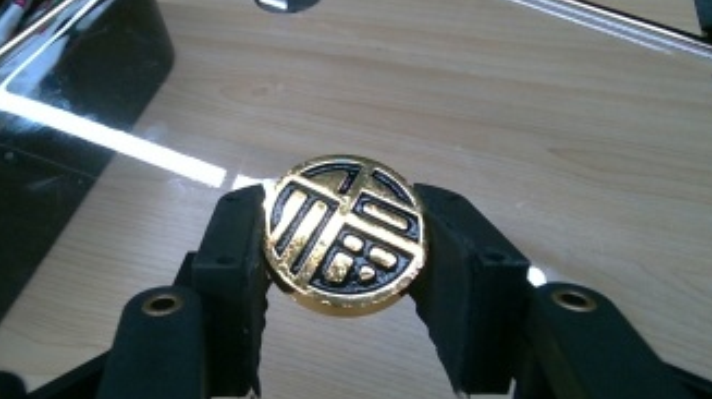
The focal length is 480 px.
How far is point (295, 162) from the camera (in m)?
0.24
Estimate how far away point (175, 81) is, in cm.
28.8
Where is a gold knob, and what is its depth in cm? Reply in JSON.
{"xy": [345, 232], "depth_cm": 8.8}
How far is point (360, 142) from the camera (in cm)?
24.8
